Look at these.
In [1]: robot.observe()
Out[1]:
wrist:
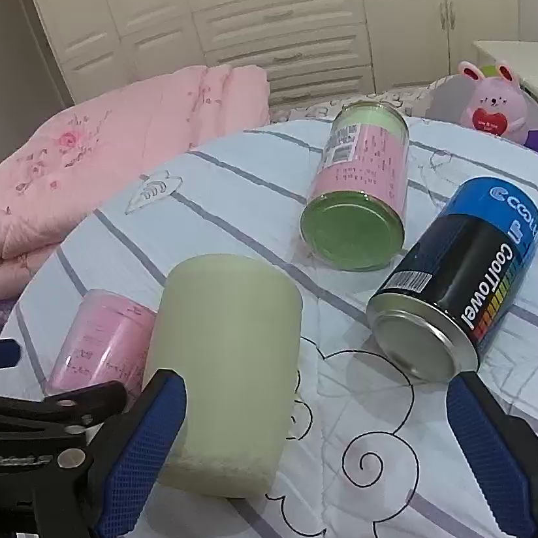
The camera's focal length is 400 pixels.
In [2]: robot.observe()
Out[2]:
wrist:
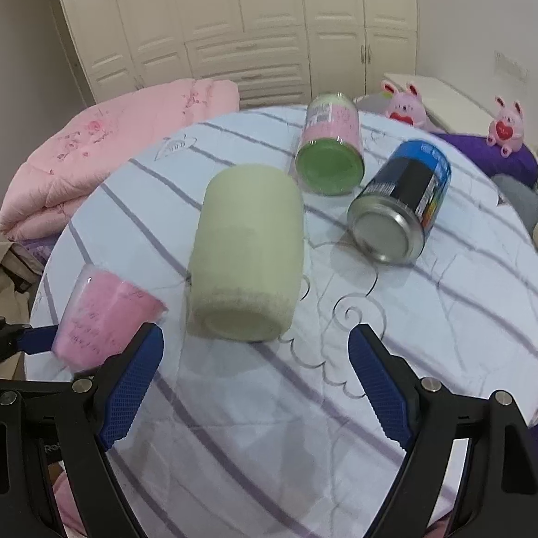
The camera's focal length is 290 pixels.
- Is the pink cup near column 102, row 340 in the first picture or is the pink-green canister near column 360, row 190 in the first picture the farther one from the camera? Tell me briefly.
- The pink-green canister is the more distant one.
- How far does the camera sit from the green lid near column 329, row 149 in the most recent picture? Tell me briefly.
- 23.8cm from the camera.
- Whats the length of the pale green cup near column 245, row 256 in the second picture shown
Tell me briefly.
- It comes to about 12.2cm.
